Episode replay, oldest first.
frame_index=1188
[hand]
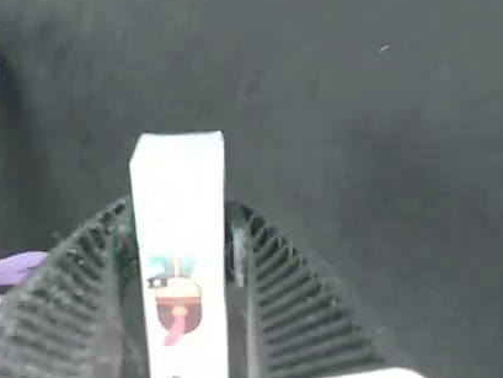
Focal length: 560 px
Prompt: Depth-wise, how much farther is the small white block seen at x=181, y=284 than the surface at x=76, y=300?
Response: by 0.028m

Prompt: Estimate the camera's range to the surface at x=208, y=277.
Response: Roughly 0.128m.

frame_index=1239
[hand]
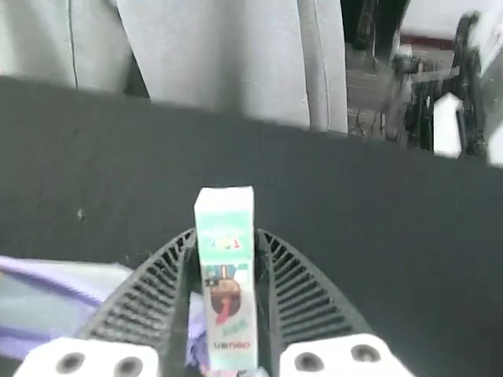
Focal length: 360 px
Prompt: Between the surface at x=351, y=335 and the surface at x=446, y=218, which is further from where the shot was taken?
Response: That would be the surface at x=446, y=218.

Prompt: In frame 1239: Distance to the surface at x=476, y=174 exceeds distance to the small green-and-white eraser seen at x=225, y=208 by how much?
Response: About 0.281m further away.

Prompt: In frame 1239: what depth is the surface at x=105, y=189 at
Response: 0.431m or so.

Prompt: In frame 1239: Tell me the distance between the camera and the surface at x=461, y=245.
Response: 0.366m from the camera.

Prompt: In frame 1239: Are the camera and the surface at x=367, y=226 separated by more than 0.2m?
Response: yep

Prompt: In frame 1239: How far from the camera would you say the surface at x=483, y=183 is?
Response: About 0.393m from the camera.

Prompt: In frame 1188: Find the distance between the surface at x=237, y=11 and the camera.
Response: It's 0.260m away.

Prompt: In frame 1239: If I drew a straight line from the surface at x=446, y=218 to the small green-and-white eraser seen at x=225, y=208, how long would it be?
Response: That's roughly 0.344m.

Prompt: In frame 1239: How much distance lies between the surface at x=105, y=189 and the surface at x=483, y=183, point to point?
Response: 0.432m or so.

